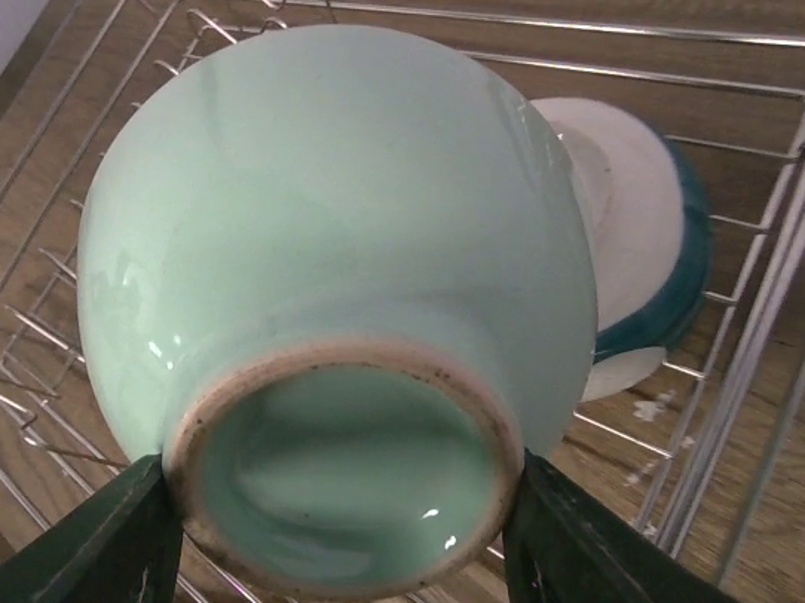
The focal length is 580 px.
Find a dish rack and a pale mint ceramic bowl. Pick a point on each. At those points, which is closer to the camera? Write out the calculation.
Dish rack: at (195, 21), depth: about 47.7 cm
Pale mint ceramic bowl: at (337, 293), depth: about 8.2 cm
Depths: 8.2 < 47.7
Closer to the camera: pale mint ceramic bowl
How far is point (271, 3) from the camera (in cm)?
43.3
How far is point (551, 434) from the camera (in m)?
0.10
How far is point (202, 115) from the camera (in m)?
0.10
